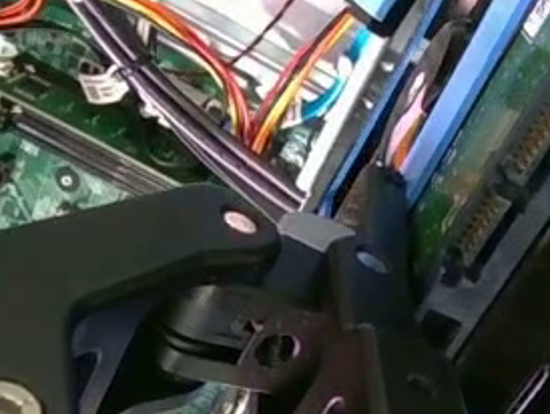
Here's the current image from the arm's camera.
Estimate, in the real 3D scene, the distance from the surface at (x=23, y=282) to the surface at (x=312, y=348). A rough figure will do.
about 41 mm

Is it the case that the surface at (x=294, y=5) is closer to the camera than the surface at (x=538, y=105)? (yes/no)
no

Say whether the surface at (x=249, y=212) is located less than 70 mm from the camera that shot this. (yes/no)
no

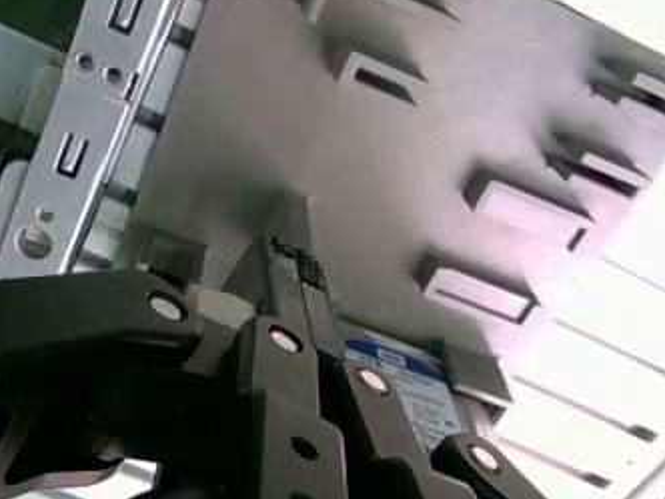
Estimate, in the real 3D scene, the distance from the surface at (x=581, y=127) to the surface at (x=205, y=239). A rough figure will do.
about 178 mm

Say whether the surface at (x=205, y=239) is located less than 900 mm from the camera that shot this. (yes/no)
yes

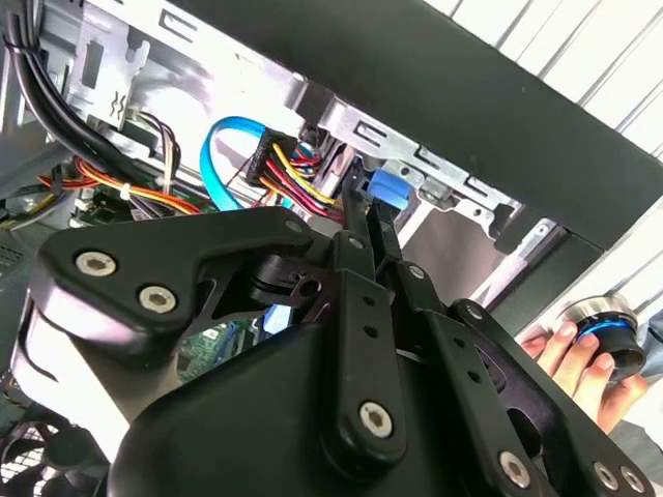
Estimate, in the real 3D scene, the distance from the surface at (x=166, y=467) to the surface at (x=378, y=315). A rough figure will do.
about 52 mm

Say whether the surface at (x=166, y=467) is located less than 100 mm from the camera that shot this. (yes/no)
yes

